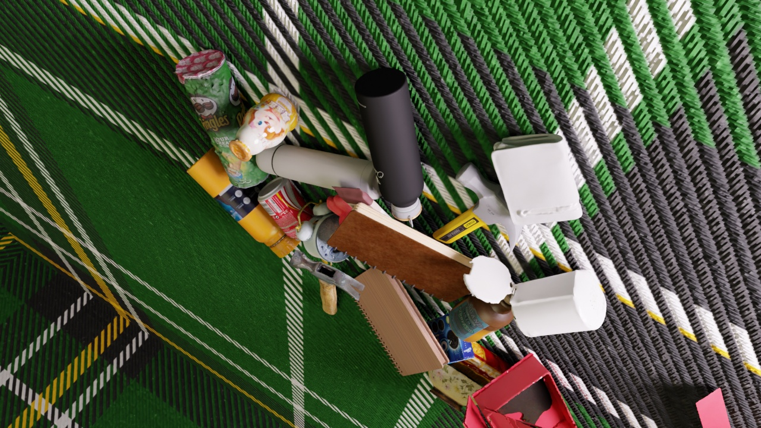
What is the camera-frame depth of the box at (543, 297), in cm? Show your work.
Opposite edges: (464, 284), (606, 303)
Real span across the line of sight ≈ 18.6 cm
Apparent span = sqrt((606 - 464)^2 + (303 - 284)^2) = 143 px
Focal length ≈ 550 px
Depth = focal length * real span / apparent span = 550 * 18.6 / 143 = 71.5 cm
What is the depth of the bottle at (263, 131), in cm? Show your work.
Opposite edges: (235, 156), (292, 99)
Real span across the line of sight ≈ 11.4 cm
Apparent span = sqrt((292 - 235)^2 + (156 - 99)^2) = 81 px
Depth = focal length * real span / apparent span = 550 * 11.4 / 81 = 77.4 cm
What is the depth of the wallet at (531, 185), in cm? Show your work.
Opposite edges: (528, 134), (546, 223)
Real span across the line of sight ≈ 10.3 cm
Apparent span = sqrt((546 - 528)^2 + (223 - 134)^2) = 91 px
Depth = focal length * real span / apparent span = 550 * 10.3 / 91 = 62.3 cm
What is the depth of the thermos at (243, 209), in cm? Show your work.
Opposite edges: (198, 159), (287, 255)
Real span across the line of sight ≈ 24.1 cm
Apparent span = sqrt((287 - 198)^2 + (255 - 159)^2) = 131 px
Depth = focal length * real span / apparent span = 550 * 24.1 / 131 = 101.2 cm
